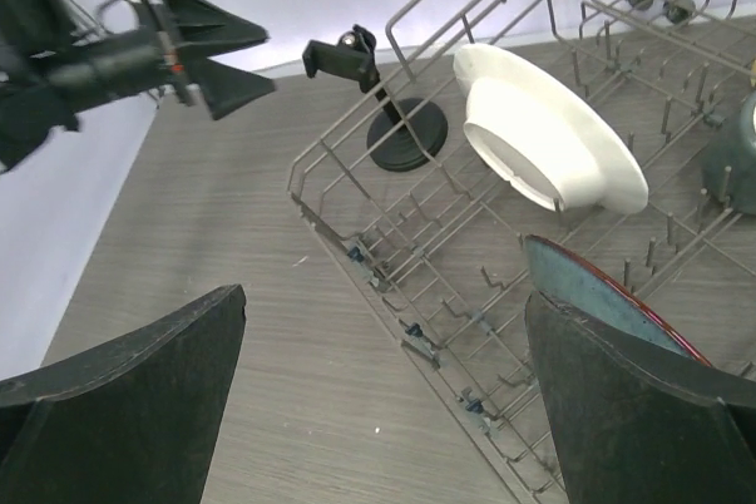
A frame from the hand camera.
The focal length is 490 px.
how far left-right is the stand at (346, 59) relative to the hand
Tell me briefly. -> Roughly 4.5 cm to the left for the stand.
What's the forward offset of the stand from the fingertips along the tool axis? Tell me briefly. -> 37.8 cm along the approach axis.
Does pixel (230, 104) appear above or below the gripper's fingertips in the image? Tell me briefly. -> In the image, pixel (230, 104) is above the gripper's fingertips.
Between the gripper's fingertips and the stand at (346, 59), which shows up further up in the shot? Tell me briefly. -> In the shot, the stand at (346, 59) appears further up.
